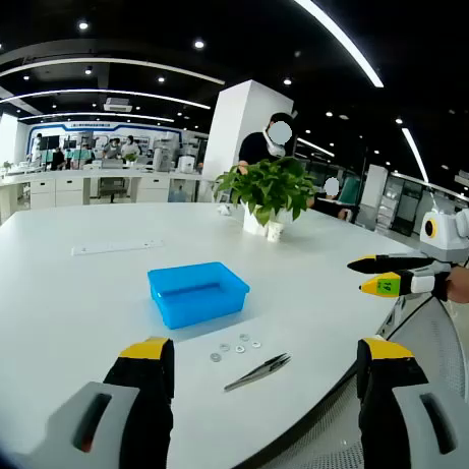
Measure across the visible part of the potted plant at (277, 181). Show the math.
Actual span ≈ 27.4 cm
Edges: (245, 206), (301, 164)
Span in the image = √((301 − 245)² + (206 − 164)²) = 70 px
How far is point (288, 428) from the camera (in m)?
0.19
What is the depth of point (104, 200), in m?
3.01
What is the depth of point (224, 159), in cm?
329.6
